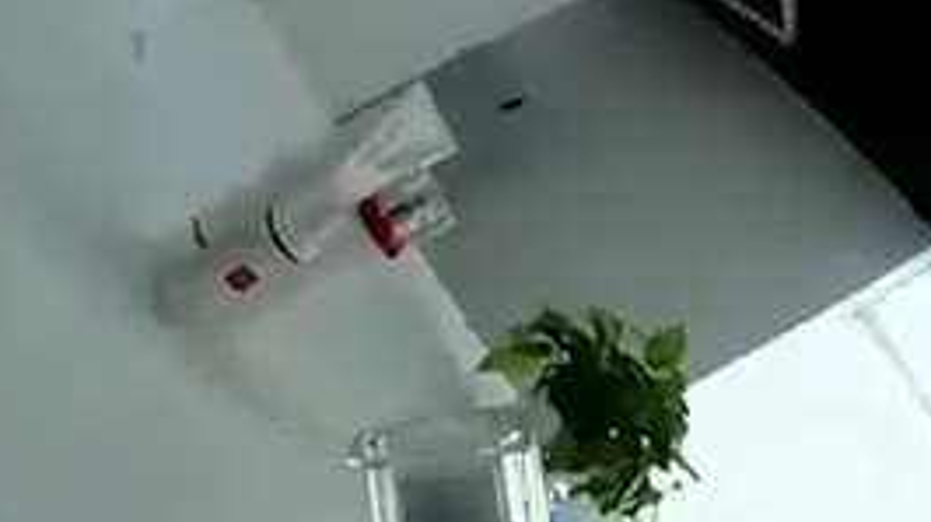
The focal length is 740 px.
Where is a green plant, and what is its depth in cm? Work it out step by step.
Pixel: (610, 387)
Endpoints: (560, 314), (665, 475)
Apparent size = sqrt((665 - 560)**2 + (475 - 314)**2) = 192 px
Actual size ~ 32.6 cm
Depth = focal length * actual size / apparent size = 740 * 32.6 / 192 = 125.6 cm
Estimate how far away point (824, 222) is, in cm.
279.2
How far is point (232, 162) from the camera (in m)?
0.62
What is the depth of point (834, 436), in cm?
238.0
